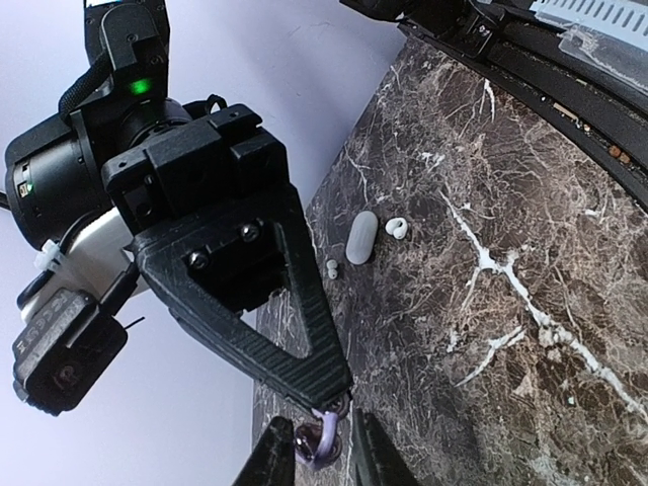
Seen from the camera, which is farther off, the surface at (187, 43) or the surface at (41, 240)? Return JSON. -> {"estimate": "surface at (187, 43)"}
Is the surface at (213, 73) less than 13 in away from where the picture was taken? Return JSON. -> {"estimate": false}
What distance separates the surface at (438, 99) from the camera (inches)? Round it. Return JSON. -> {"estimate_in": 14}
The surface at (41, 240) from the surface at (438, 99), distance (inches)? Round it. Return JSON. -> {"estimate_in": 16}
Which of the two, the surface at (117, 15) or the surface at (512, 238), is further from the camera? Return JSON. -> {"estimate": "surface at (512, 238)"}
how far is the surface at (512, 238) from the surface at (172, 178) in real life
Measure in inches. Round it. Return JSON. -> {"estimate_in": 9}
